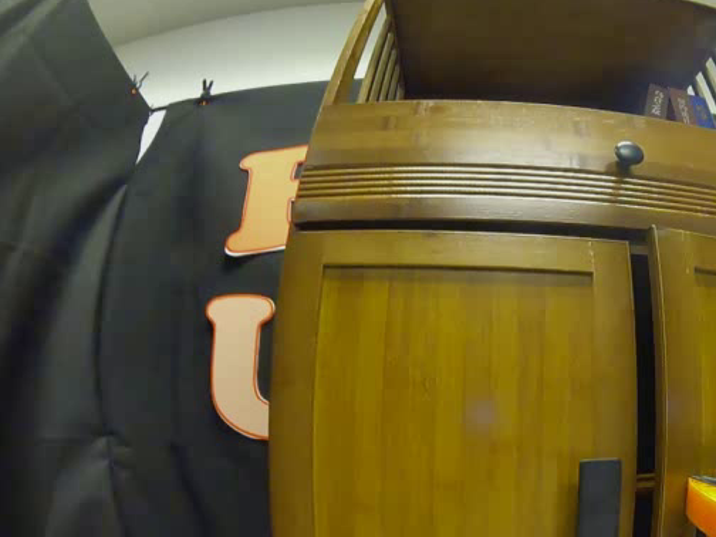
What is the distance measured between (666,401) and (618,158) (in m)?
0.215

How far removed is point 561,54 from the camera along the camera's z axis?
721 mm

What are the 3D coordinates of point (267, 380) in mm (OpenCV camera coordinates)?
(-189, 243, 881)

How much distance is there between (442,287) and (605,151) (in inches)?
7.31

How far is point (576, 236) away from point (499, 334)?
0.103 metres

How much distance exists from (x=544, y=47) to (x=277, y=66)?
0.781m

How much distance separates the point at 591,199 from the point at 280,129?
35.60 inches

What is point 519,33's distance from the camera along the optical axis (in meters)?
0.695

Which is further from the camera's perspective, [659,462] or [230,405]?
[230,405]

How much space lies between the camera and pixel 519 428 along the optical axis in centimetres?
26.4

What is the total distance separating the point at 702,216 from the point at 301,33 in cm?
137.1

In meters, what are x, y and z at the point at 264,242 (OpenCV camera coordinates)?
(-0.203, -0.068, 0.973)

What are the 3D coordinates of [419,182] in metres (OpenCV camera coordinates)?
(0.043, -0.074, 0.336)

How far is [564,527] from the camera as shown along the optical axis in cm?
23.3

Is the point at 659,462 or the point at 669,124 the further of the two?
the point at 669,124

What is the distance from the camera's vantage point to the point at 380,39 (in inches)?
25.52

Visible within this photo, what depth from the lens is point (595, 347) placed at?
270 millimetres

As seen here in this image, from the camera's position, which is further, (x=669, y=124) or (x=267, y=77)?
(x=267, y=77)

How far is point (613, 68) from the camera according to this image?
72.0 cm

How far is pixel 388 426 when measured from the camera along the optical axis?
28.4 centimetres

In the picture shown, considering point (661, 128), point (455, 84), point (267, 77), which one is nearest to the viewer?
point (661, 128)

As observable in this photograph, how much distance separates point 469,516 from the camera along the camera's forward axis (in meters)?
0.251

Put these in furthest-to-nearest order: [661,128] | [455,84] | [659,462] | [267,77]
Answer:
1. [267,77]
2. [455,84]
3. [661,128]
4. [659,462]
